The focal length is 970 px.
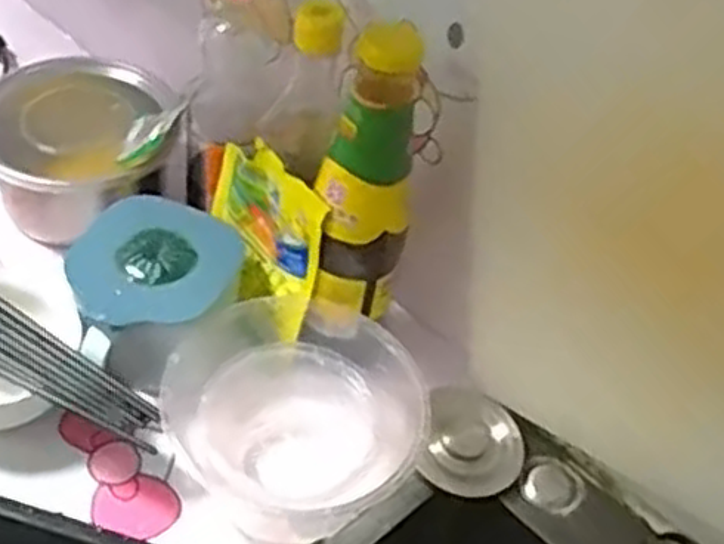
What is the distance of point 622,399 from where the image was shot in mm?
635

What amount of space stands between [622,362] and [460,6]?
9.63 inches

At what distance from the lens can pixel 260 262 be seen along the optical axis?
0.71 metres

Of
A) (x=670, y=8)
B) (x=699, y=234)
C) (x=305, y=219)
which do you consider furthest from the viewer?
(x=305, y=219)

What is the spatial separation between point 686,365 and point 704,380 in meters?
0.01

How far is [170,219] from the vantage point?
2.236 ft

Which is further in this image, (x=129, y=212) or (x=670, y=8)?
(x=129, y=212)

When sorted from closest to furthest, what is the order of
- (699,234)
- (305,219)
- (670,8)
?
1. (670,8)
2. (699,234)
3. (305,219)

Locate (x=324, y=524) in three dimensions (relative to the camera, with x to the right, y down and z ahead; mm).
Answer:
(-25, 160, 624)

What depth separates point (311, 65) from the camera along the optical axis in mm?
641

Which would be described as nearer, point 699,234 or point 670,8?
point 670,8

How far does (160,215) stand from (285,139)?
10.7 centimetres

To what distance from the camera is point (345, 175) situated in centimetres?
60.3

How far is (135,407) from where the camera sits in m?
0.60

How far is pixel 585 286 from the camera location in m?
0.63

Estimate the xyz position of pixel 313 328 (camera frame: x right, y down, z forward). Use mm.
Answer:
(-35, 40, 686)

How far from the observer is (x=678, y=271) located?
1.901ft

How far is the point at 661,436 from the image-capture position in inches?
24.35

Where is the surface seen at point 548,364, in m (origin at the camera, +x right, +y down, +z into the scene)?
(0.122, 0.061, 0.658)

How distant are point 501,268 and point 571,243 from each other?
0.168 feet

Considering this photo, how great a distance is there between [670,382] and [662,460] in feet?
0.17

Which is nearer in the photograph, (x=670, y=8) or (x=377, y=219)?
(x=670, y=8)

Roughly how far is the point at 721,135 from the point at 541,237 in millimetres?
130
